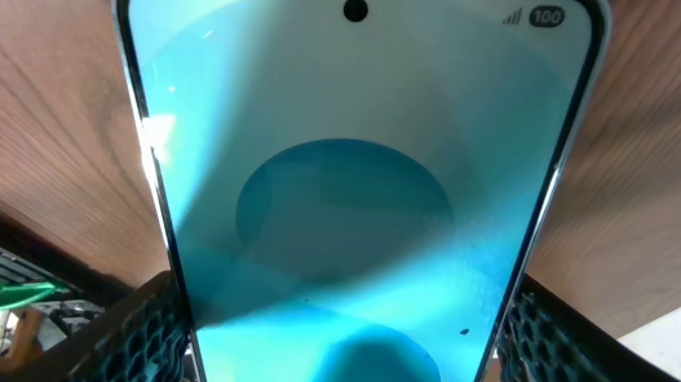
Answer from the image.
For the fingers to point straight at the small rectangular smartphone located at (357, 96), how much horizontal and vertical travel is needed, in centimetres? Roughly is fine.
0 cm right and 5 cm up
